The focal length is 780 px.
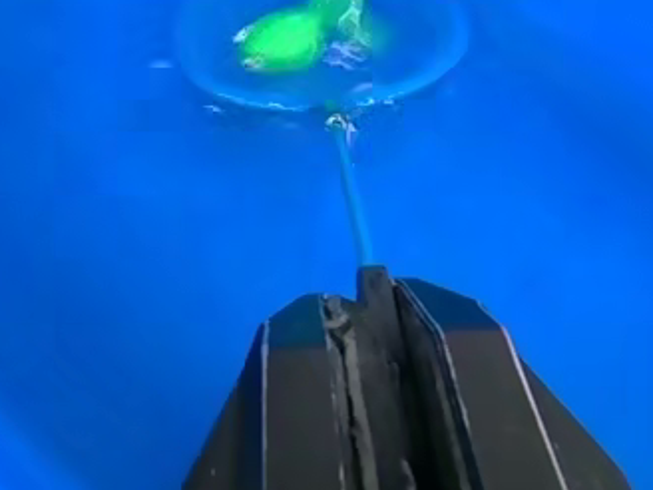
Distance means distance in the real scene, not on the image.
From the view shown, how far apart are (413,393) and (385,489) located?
0.012m

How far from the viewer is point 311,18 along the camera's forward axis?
185 millimetres

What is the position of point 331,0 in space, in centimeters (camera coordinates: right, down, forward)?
(0.1, -5.8, 18.9)

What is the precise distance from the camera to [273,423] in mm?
64

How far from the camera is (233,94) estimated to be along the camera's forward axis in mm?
176

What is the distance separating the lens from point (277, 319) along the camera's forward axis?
0.079 meters

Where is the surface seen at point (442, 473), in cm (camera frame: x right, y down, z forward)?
(0.9, 1.9, 6.3)

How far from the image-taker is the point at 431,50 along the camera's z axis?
7.33 inches

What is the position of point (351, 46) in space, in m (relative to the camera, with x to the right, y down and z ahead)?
(0.006, -0.046, 0.185)

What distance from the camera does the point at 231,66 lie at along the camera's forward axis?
0.592 ft

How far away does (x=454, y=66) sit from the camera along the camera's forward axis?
0.186m

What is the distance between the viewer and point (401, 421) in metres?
0.071

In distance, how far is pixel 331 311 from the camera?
0.270 ft

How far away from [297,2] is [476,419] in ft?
0.486
